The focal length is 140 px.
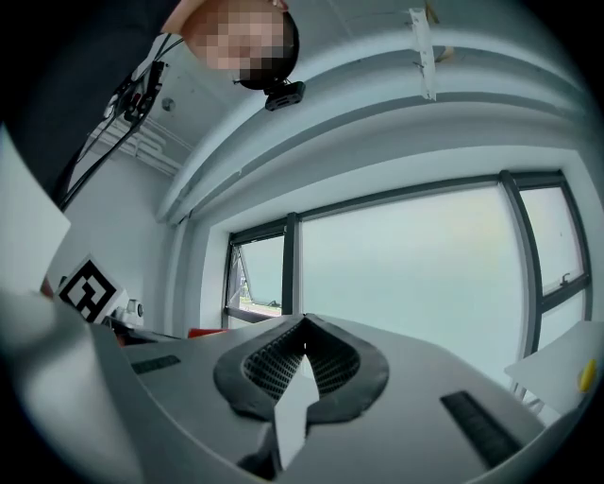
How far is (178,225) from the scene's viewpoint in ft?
5.389

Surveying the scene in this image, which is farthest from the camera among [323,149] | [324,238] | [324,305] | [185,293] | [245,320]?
[185,293]

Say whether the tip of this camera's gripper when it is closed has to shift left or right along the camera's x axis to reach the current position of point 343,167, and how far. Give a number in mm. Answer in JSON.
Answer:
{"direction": "right", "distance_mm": 220}

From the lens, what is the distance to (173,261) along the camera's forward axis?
1453 mm

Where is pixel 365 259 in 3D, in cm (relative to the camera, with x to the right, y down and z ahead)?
(40.0, 11.7, 86.5)

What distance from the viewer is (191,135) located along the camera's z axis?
1.537m

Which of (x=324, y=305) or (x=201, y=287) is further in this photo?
(x=201, y=287)

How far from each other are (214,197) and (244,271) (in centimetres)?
90.9

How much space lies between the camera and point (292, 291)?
982mm

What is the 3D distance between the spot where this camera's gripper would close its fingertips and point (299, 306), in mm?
979

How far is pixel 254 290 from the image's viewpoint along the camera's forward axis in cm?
159.0

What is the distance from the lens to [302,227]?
1175 millimetres

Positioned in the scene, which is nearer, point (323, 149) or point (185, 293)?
point (323, 149)

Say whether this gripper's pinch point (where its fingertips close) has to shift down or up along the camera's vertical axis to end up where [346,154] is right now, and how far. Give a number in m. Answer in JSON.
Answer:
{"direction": "up", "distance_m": 0.533}

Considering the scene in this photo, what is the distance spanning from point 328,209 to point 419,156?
652 mm

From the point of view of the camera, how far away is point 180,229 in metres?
1.579

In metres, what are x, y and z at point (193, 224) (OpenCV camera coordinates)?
(-1.606, -0.246, 1.794)

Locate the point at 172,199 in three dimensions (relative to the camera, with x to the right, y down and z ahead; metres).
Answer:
(-1.381, -0.436, 1.162)

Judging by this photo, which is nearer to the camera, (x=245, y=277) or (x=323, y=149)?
(x=323, y=149)

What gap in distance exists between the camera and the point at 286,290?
100.8 centimetres

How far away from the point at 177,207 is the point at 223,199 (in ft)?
2.366

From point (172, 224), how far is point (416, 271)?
2.911 m

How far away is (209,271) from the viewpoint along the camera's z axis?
1.319 metres

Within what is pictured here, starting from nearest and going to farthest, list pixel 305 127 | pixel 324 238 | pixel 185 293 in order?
1. pixel 305 127
2. pixel 324 238
3. pixel 185 293

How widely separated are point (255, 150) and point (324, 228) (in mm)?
707

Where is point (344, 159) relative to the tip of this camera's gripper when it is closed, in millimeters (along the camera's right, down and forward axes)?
(235, -501, 595)

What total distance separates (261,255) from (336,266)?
0.841m
